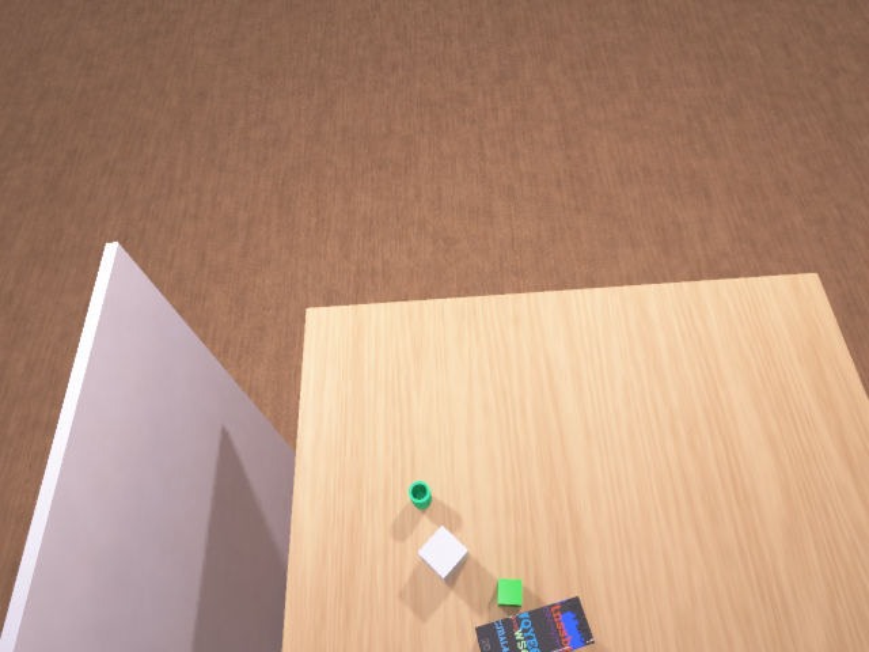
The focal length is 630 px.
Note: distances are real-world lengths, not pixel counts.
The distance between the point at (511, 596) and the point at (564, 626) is 7.3 in.
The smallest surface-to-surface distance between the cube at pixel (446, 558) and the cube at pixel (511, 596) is 2.2 in.
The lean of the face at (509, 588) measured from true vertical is 90 degrees.
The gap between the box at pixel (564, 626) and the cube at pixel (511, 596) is 0.8 in.
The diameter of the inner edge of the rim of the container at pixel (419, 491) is 1.0 in.
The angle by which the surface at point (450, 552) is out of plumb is 90 degrees.
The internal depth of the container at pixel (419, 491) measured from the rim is 1.9 in.
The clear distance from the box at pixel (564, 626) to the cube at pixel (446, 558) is 3.4 in.
